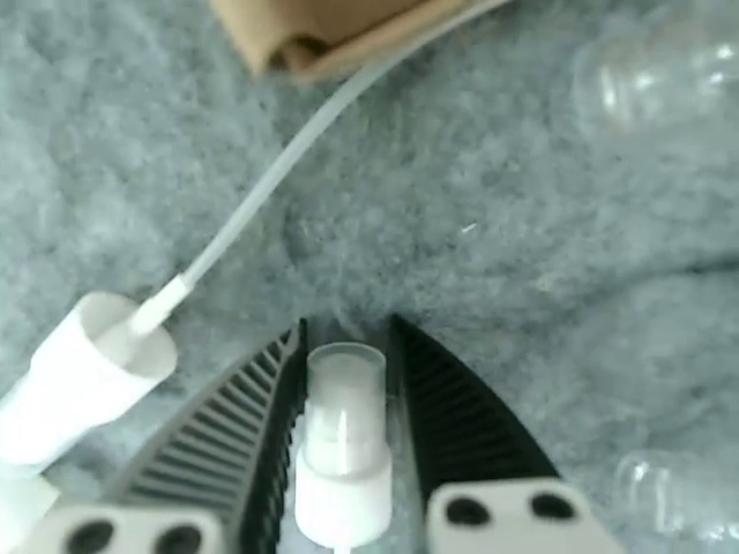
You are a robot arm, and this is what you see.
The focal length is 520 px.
Tell me the distance from the camera to the spot at pixel column 114, row 238. (in mm)
Approx. 115 mm.
what is distance of the spot at pixel column 736, row 362 to the camera
(in mm)
Approx. 127 mm.
From where this photo was taken, how far away is the spot at pixel column 515, row 118 (mm)?
Approx. 106 mm.
Let me know the depth of the spot at pixel column 587, row 96. (in mm)
Approx. 104 mm.
Looking at this photo, what's the depth of the spot at pixel column 104, row 300 (mm)?
Approx. 116 mm.
